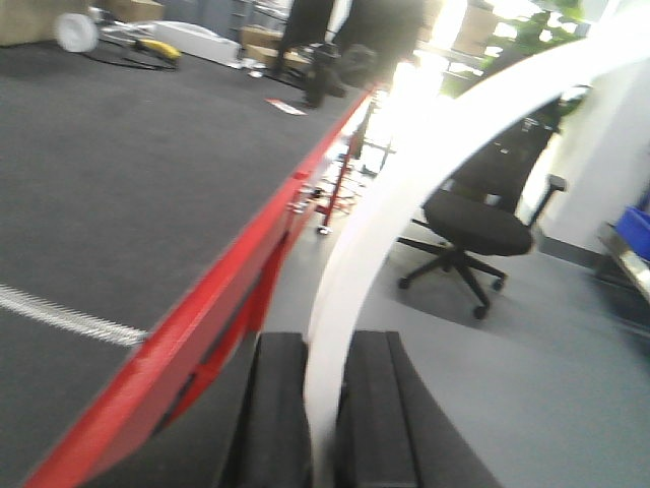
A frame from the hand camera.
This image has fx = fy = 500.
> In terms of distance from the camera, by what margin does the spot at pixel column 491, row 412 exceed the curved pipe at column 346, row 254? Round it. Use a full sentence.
The spot at pixel column 491, row 412 is more remote from the camera than the curved pipe at column 346, row 254 by 1.5 m.
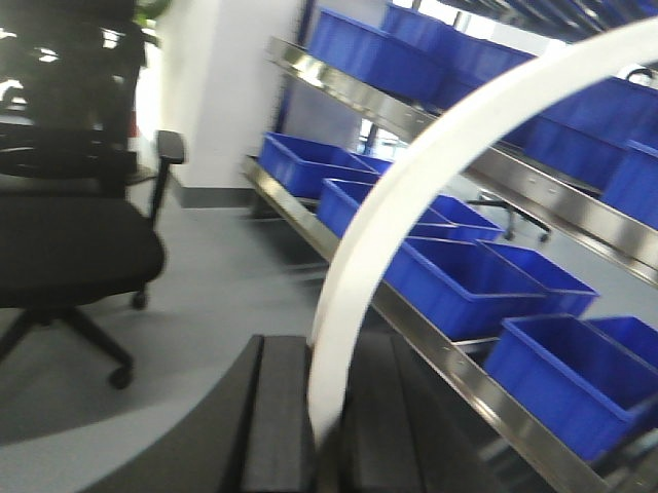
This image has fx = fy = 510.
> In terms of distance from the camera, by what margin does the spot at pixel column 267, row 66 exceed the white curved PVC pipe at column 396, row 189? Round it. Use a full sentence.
The spot at pixel column 267, row 66 is more remote from the camera than the white curved PVC pipe at column 396, row 189 by 2.2 m.
